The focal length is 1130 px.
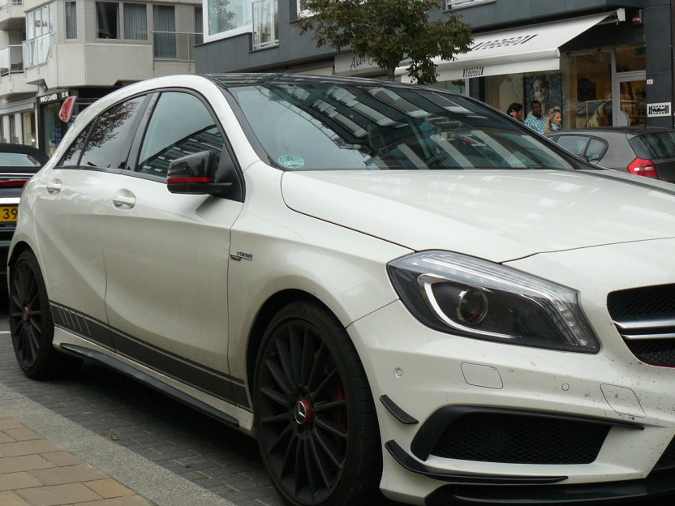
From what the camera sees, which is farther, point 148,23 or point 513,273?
point 148,23

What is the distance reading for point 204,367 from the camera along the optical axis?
4.50 m

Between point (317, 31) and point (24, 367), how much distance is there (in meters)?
15.3

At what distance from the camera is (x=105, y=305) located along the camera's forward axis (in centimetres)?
538

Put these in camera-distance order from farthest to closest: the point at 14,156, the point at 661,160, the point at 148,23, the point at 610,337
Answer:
the point at 148,23 → the point at 661,160 → the point at 14,156 → the point at 610,337

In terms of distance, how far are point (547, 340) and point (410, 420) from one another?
0.47 meters

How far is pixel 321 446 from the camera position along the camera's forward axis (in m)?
3.75

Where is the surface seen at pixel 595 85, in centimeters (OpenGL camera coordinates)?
(498, 323, -2171)

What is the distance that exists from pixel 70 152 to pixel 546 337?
3734 mm

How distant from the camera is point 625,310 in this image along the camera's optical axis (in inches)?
130

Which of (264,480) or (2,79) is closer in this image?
(264,480)

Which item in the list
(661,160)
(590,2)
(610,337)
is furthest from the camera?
(590,2)

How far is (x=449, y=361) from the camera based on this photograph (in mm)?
3274

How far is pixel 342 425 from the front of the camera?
3680 millimetres

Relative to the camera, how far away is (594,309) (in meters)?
3.25

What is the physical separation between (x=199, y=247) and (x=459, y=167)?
1.10 meters

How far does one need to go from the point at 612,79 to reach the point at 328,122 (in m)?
17.7

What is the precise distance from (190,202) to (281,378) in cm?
104

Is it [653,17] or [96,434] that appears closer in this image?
[96,434]

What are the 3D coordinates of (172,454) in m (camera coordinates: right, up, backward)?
(-0.71, -0.87, -4.88)

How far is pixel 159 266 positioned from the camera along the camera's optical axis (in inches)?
188

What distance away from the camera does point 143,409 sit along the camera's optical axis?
5.79 metres

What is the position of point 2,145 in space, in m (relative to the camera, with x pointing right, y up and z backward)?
(-3.06, 0.98, -10.55)
